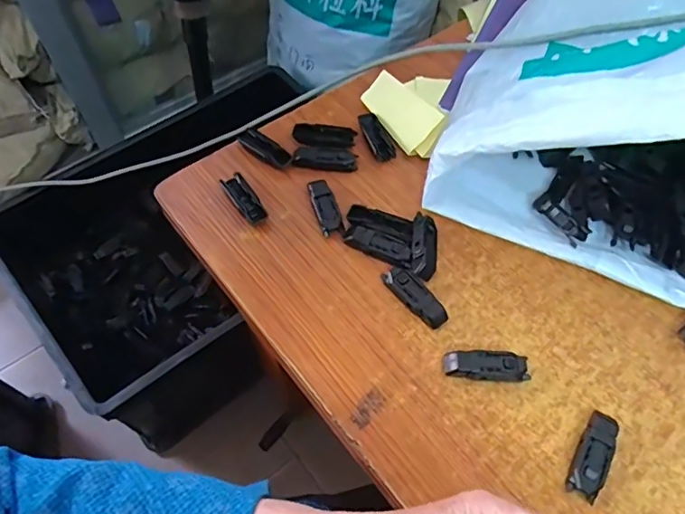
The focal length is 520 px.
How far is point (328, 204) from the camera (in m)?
0.498
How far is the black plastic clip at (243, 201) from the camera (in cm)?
50.6
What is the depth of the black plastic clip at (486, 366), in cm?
42.0
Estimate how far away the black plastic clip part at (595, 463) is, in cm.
38.7
